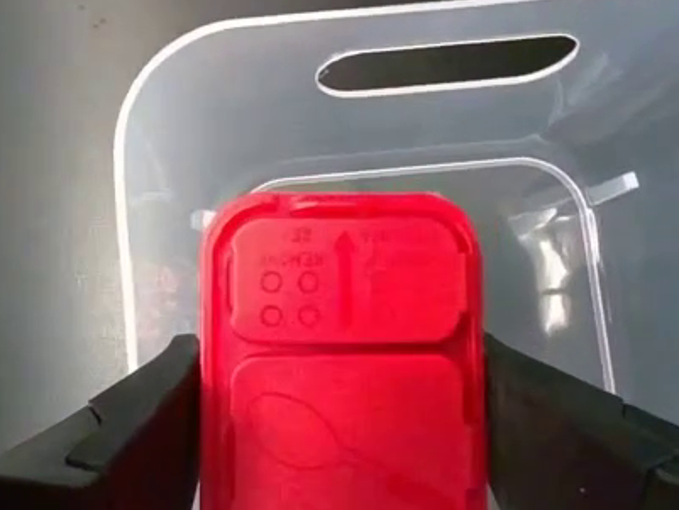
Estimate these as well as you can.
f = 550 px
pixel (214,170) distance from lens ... 17.9 centimeters
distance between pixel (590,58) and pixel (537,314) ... 8.6 centimeters
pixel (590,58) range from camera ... 15.0 centimeters
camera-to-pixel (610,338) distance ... 19.8 centimeters
